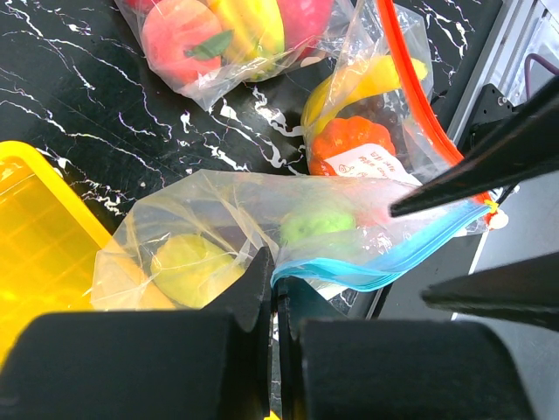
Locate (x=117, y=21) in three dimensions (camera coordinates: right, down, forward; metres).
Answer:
(-0.165, -0.194, 0.341)

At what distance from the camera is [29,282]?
0.31m

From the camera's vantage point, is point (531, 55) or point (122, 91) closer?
point (122, 91)

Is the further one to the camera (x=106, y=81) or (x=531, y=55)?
(x=531, y=55)

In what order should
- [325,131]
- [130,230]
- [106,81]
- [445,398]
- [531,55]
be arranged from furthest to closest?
[531,55] > [106,81] > [325,131] > [130,230] > [445,398]

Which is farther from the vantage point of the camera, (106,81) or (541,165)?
(106,81)

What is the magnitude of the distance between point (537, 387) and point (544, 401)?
0.101 ft

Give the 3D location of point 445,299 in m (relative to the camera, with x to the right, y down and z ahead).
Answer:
(0.059, 0.031, 0.121)

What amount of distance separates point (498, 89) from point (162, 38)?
52.4 centimetres

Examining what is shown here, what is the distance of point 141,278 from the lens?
0.712 feet

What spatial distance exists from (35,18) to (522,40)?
27.49 inches

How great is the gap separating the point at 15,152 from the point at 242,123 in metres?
0.21

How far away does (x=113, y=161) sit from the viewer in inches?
13.28

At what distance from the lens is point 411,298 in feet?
1.54

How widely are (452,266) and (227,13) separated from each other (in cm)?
44.1

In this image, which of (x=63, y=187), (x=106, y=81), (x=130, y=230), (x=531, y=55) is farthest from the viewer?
(x=531, y=55)

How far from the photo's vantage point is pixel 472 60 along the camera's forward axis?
528 millimetres

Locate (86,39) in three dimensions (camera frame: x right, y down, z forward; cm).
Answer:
(-19.1, -17.0, 33.0)

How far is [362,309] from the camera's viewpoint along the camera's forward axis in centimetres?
44.4

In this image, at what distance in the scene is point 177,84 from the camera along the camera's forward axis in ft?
0.99

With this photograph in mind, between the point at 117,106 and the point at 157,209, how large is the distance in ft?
0.58

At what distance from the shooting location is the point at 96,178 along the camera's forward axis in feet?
1.09

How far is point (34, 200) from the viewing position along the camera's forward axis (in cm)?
31.1
